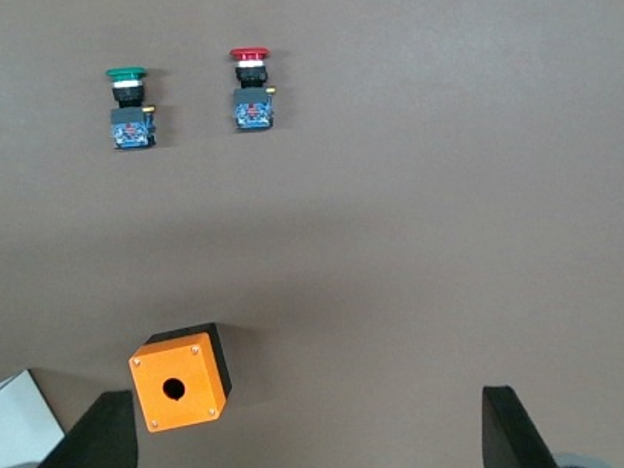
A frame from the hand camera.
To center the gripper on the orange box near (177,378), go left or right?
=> left
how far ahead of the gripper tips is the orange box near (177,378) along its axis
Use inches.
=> 15.2 in
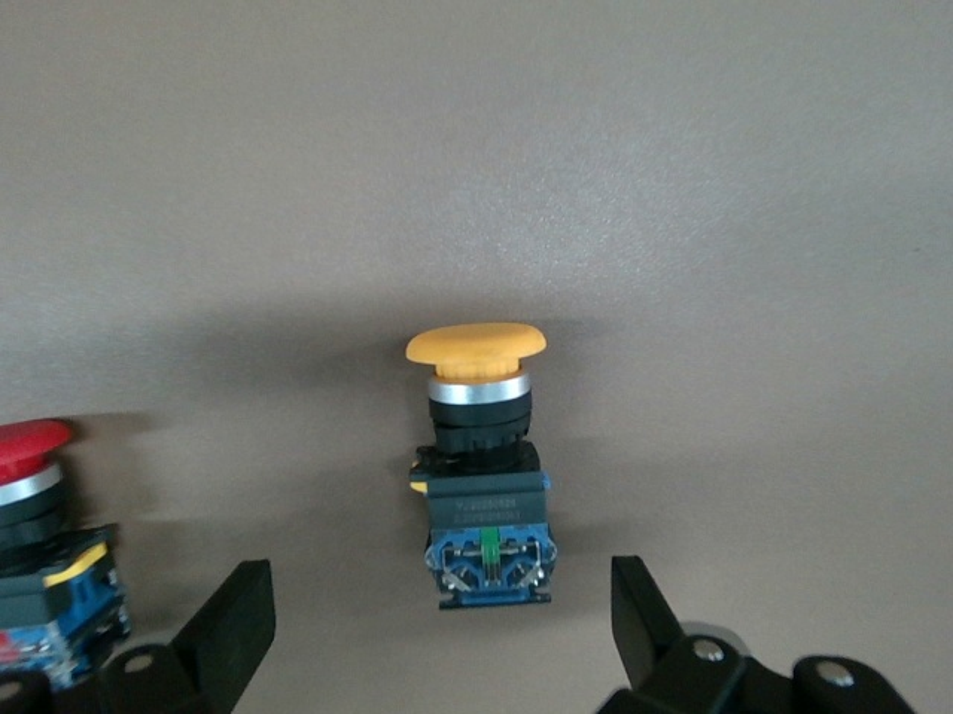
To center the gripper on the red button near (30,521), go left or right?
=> left
